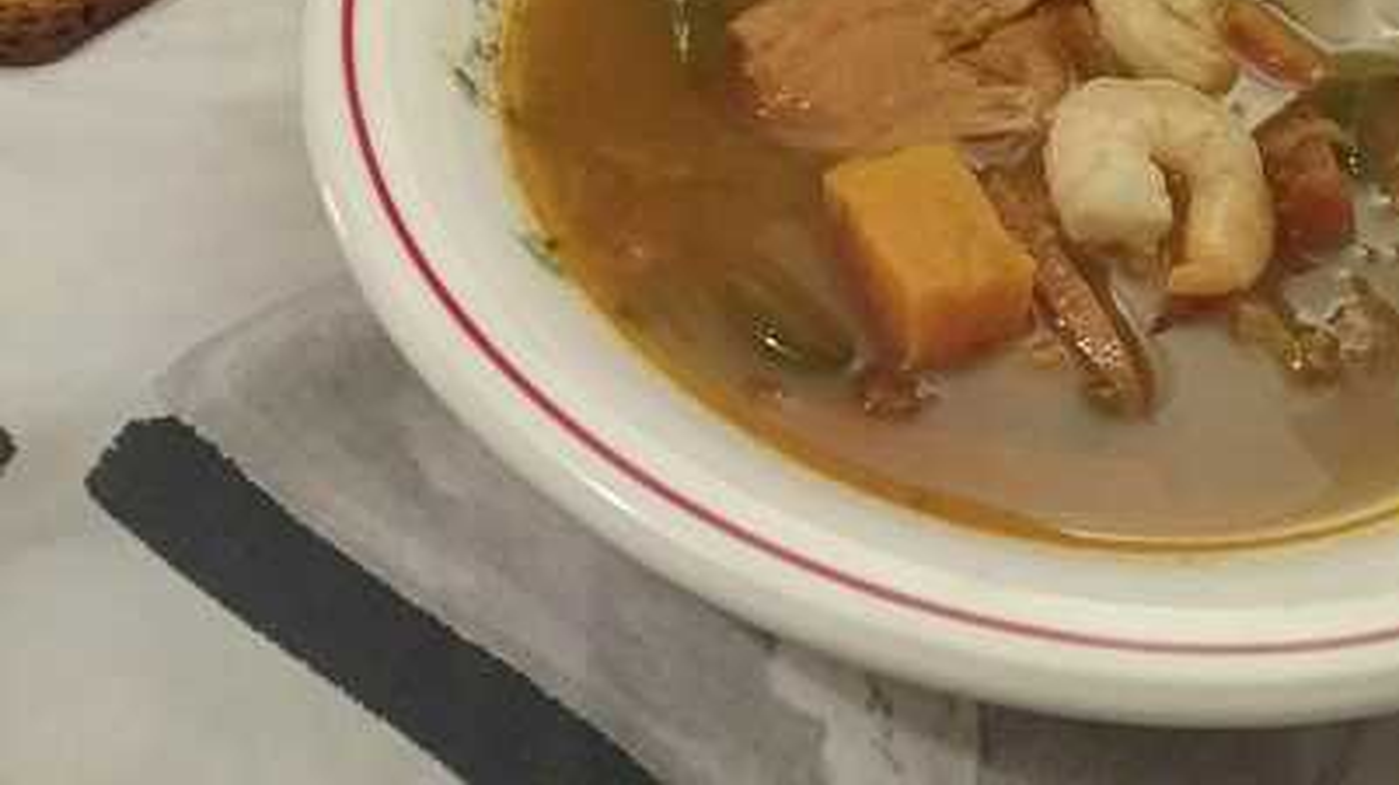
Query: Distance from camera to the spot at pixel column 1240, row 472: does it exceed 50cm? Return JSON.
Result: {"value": false}
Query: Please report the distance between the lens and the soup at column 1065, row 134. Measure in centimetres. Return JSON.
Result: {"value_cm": 41.9}
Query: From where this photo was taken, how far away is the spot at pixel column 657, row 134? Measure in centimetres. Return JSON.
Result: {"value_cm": 42.6}
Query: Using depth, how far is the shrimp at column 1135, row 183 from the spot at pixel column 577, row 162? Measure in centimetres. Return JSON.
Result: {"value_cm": 7.7}
